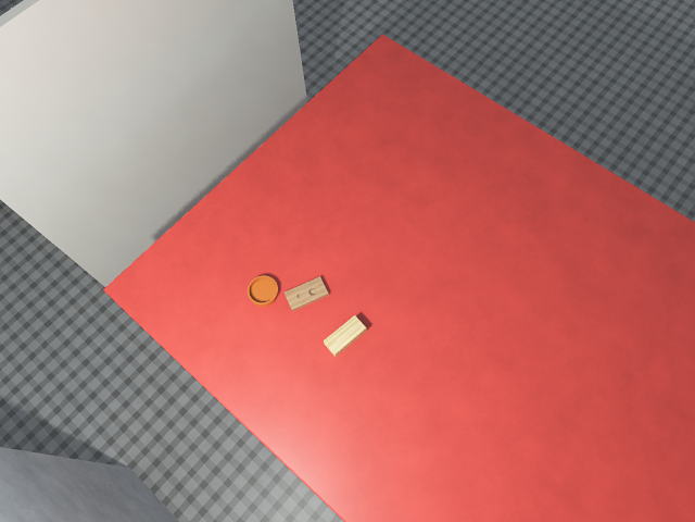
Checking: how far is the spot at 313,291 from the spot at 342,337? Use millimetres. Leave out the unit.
101
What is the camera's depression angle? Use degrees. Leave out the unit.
66
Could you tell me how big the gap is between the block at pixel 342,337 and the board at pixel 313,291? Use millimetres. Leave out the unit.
61
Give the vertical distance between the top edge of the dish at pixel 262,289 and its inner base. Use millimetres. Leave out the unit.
10
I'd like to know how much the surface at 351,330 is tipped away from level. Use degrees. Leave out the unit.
1
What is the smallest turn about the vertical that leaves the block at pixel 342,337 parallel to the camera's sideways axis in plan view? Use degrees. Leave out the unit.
40
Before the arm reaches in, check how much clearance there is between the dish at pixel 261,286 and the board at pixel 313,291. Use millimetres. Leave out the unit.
10
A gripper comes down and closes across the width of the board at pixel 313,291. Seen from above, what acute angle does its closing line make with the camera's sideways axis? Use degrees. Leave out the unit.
69
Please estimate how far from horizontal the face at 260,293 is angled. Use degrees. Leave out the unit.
0
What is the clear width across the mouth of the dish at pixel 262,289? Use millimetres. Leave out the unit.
46
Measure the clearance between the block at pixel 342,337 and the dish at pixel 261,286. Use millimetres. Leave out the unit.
114
